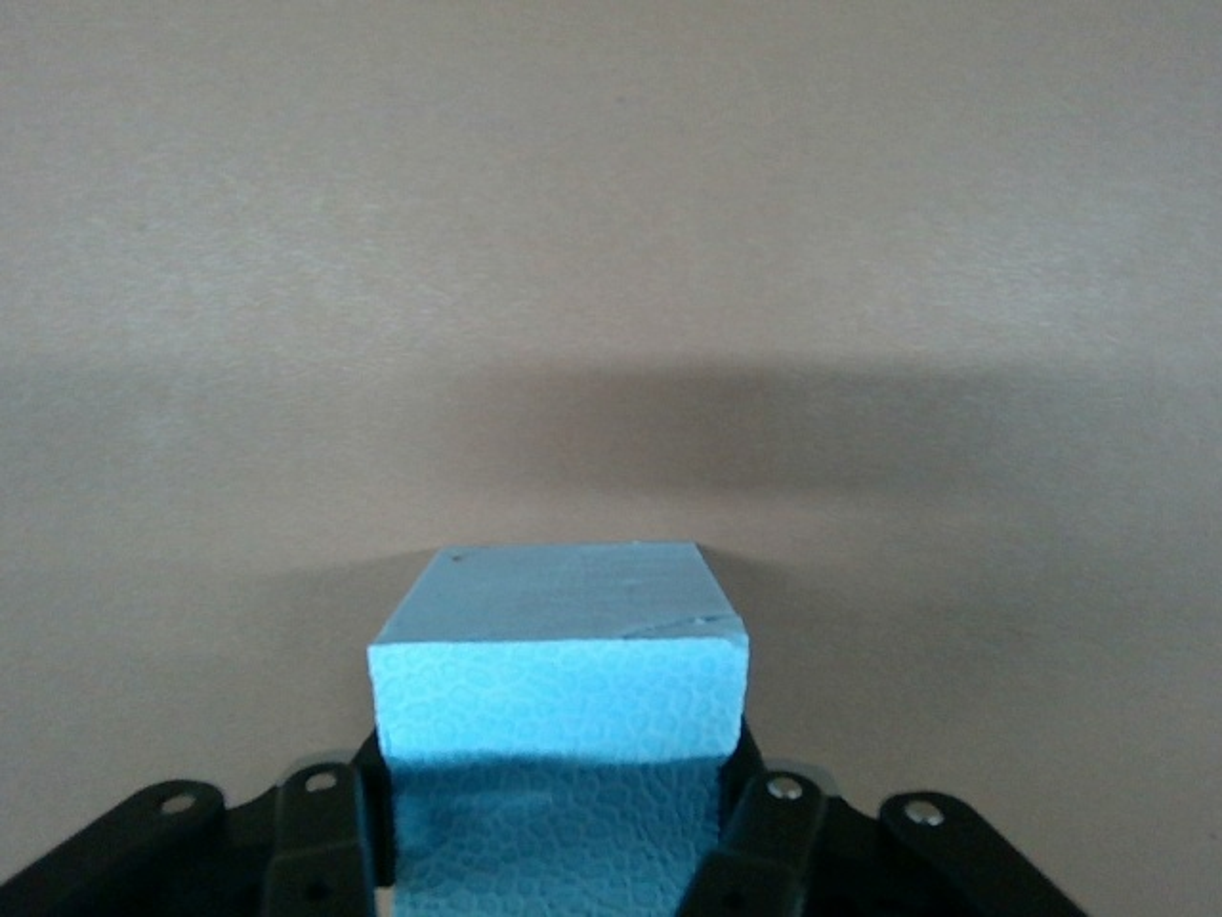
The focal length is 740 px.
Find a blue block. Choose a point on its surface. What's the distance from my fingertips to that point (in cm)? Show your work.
Where the fingertips would meet: pixel (570, 746), depth ≈ 16.4 cm
Blue block: pixel (562, 682), depth ≈ 12.1 cm
Ahead = object depth − fingertip depth = 12.1 − 16.4 = -4.3 cm
Right of the fingertips ≈ 0.1 cm
Down from the fingertips ≈ -2.7 cm
Straight-line distance = √(ahead² + right² + down²) = √((-4.3)² + 0.1² + (-2.7)²) = 5.1 cm
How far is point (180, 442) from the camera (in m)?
0.166
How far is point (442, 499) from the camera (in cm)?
17.1
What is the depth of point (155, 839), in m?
0.099
